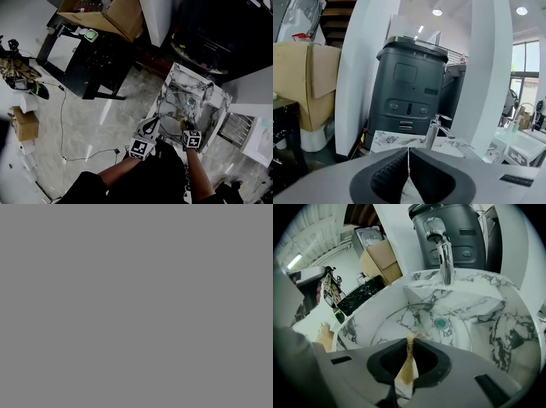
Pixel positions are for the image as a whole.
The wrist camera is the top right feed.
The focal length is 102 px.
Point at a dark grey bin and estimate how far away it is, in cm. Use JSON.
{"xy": [410, 91], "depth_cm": 72.5}
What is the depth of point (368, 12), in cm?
55.1
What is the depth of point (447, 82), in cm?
107.3
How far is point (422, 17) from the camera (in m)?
4.235
